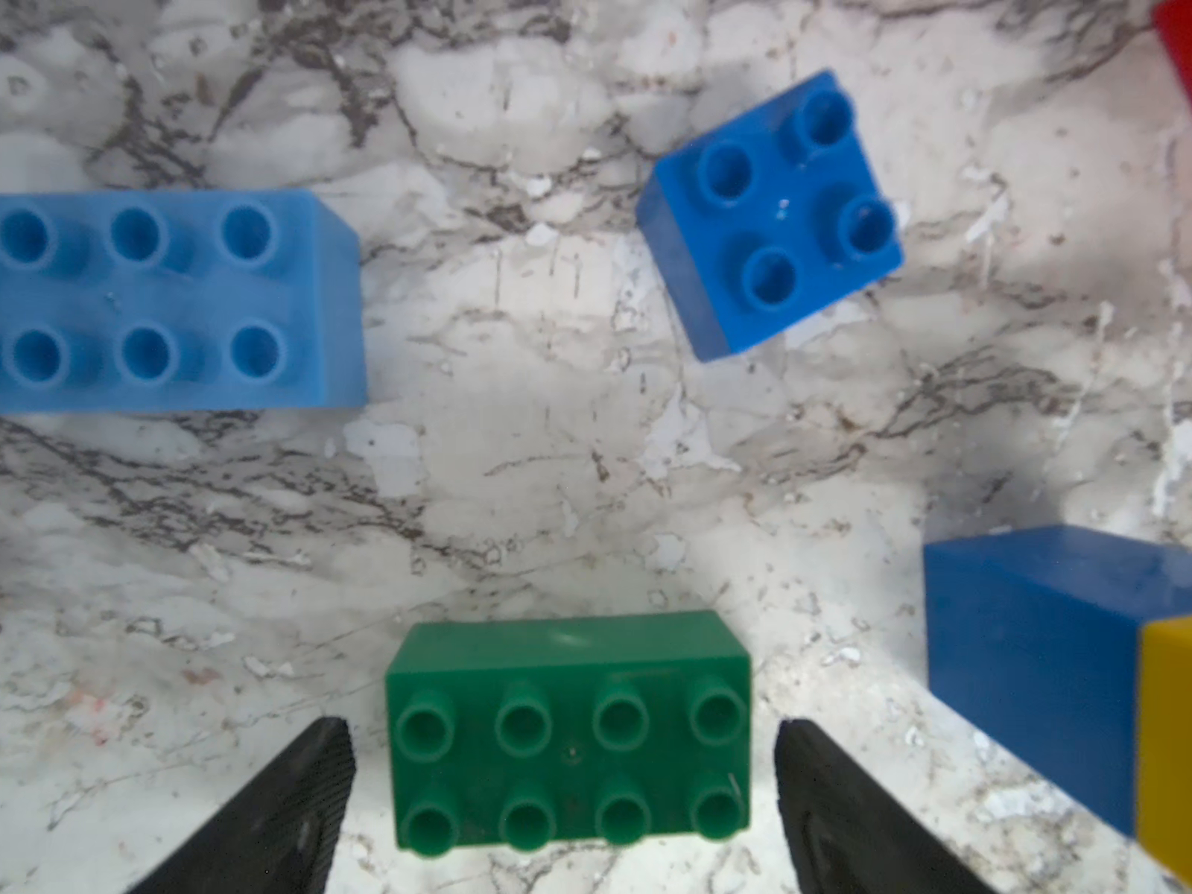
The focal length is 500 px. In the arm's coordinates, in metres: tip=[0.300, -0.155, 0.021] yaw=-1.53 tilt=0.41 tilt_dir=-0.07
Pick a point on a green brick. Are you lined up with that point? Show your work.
Green brick: at (567, 732)
Where the gripper would land: (557, 739)
Error right in the picture ≈ 0.001 m
Error up in the picture ≈ 0.007 m
Picture right, in the arm's axes = (cos(yaw), sin(yaw)) = (cos(-1.53), sin(-1.53)) = (0.041, -0.999)
Picture up, in the arm's axes = (-sin(yaw), cos(yaw)) = (0.999, 0.041)
Move = error right · picture right + error up · picture up = 0.001 · (0.041, -0.999) + 0.007 · (0.999, 0.041) = (0.007, -0.001) m
Target = tip + move = (0.300, -0.155) + (0.007, -0.001) = (0.307, -0.156) m
Length of the move = √(0.007² + (-0.001)²) = 0.007 m
Lined up (within 0.02 m)? 0.007 < 0.02, so yes
